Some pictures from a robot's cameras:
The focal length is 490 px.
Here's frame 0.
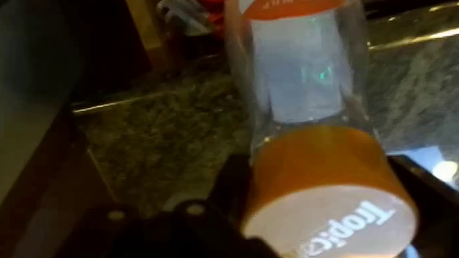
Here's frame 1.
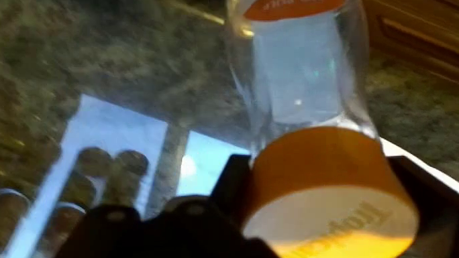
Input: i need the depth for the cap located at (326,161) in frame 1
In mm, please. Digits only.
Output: 136
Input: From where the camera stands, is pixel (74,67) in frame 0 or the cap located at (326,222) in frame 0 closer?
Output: cap located at (326,222) in frame 0
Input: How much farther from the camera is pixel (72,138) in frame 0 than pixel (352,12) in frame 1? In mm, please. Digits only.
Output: 326
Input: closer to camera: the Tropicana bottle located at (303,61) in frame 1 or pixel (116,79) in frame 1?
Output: Tropicana bottle located at (303,61) in frame 1
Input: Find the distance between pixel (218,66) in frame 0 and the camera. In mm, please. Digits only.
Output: 428
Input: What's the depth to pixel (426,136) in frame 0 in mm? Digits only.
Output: 417
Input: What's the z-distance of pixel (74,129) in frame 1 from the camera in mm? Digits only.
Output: 449
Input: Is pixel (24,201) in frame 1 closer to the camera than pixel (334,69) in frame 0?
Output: No.
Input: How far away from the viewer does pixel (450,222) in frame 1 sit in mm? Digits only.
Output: 122
